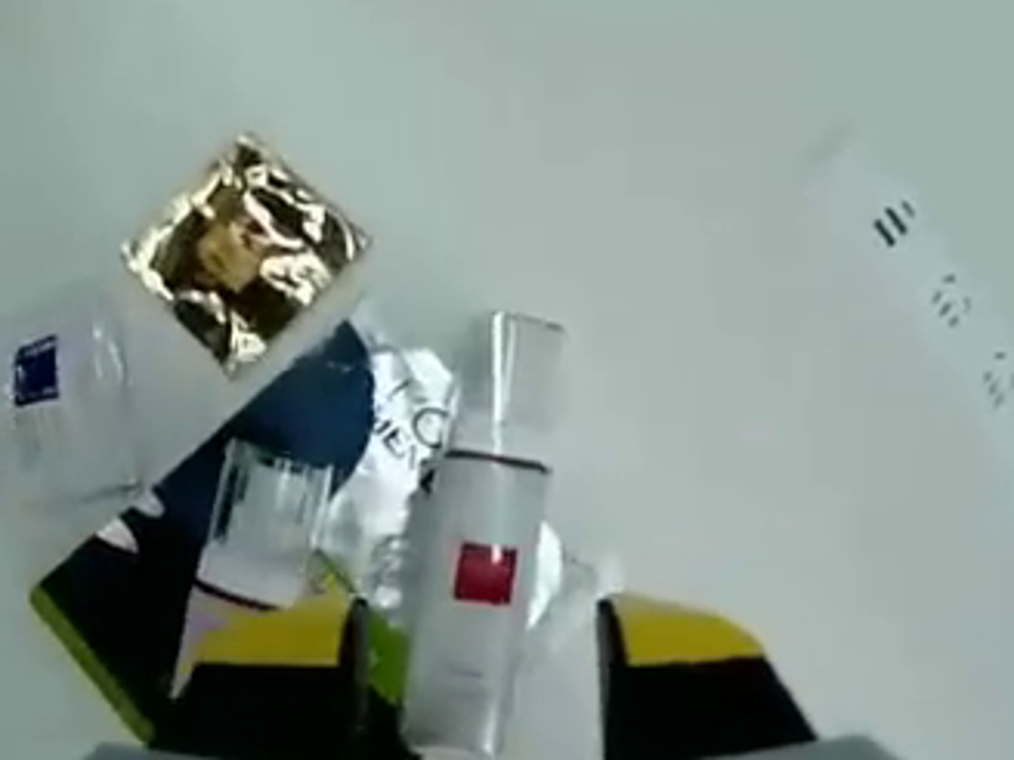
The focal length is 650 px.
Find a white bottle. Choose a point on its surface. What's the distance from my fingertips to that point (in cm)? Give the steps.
Where the fingertips would meet: pixel (539, 581), depth ~ 12.8 cm
White bottle: pixel (474, 536), depth ~ 15.4 cm
Ahead = object depth - fingertip depth = 15.4 - 12.8 = 2.6 cm
Right of the fingertips ~ -1.4 cm
Down from the fingertips ~ -0.1 cm
Total distance = sqrt(ahead**2 + right**2 + down**2) = sqrt(2.6**2 + (-1.4)**2 + (-0.1)**2) = 3.0 cm
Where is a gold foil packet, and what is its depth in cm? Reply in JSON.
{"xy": [248, 245], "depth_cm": 20.3}
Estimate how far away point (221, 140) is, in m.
0.213
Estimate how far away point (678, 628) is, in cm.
9.5
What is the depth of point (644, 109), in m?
0.229
